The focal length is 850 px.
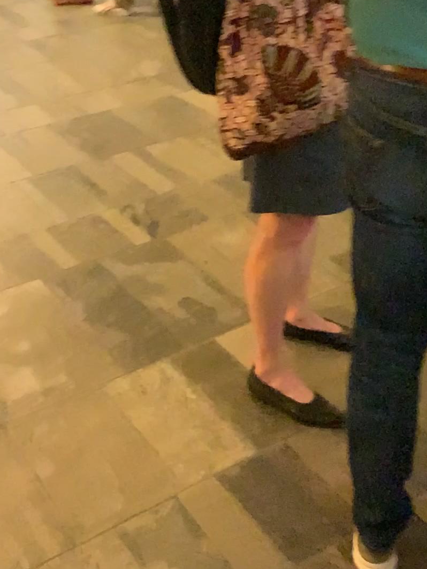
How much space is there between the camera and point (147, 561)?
175 centimetres

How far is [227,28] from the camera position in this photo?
1.57m

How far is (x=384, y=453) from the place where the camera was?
1552mm

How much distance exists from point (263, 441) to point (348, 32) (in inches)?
42.8

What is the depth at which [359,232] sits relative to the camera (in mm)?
1435

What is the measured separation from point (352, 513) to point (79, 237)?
4.91 feet

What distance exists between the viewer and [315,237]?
2.17m

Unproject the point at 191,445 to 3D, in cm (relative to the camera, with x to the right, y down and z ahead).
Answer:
(-5, 38, 202)

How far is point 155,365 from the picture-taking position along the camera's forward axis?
2281 millimetres

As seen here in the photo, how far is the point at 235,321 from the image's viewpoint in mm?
2430

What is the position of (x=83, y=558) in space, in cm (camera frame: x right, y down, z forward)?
(-26, 55, 177)

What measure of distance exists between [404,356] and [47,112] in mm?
2742

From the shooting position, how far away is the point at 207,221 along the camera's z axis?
2.91m

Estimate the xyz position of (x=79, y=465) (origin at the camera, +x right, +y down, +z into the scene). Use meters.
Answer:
(-0.31, 0.41, 1.98)

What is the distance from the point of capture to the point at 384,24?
1161 millimetres

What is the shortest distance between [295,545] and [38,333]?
1010 mm

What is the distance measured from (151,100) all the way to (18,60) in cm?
101
